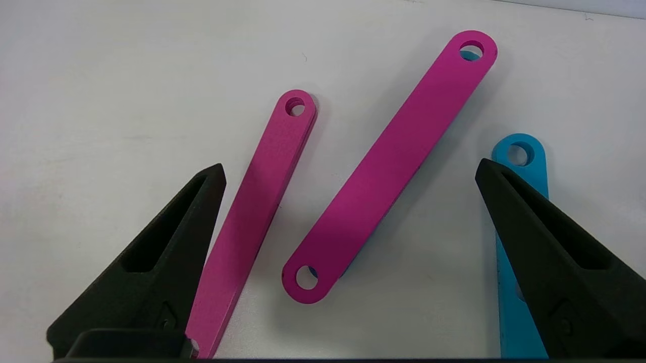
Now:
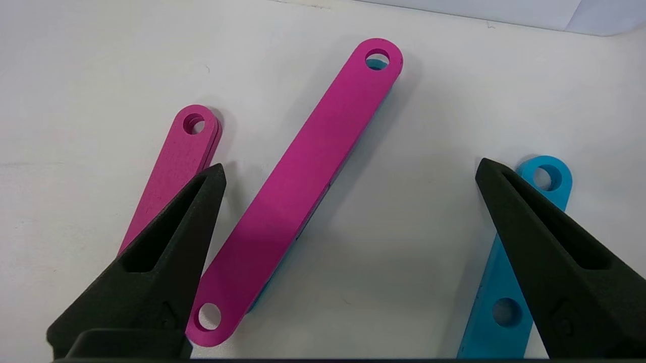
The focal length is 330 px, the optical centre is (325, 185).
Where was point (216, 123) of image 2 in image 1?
[314, 107]
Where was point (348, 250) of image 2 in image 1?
[432, 231]
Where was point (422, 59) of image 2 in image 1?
[514, 52]
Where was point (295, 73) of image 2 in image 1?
[388, 63]
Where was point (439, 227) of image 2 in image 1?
hidden
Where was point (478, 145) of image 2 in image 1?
[569, 138]
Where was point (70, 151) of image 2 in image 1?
[185, 128]
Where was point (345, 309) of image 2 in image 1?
[427, 285]
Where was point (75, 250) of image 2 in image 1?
hidden
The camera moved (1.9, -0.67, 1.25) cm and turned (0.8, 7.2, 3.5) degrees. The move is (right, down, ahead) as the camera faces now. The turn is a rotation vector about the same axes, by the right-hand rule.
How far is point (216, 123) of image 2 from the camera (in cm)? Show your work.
In image 1: (314, 107)
Lens distortion: small
Without the rotation = (314, 107) rotated by (-0.8, -7.2, -3.5) degrees = (268, 113)
Disparity in x = 268 - 216 = 52 px
Pixels from centre = 268 - 325 = -57 px
Depth = (focal length * move right - pixels from centre * move ahead) / disparity = (330 * 1.9 - (-57) * 1.25) / 52 = (627 - (-71.25)) / 52 = 698.25 / 52 = 13.4 cm
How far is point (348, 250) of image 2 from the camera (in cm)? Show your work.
In image 1: (432, 231)
Lens distortion: small
Without the rotation = (432, 231) rotated by (-0.8, -7.2, -3.5) degrees = (391, 229)
Disparity in x = 391 - 348 = 43 px
Pixels from centre = 391 - 325 = 66 px
Depth = (focal length * move right - pixels from centre * move ahead) / disparity = (330 * 1.9 - 66 * 1.25) / 43 = (627 - 82.5) / 43 = 544.5 / 43 = 12.7 cm
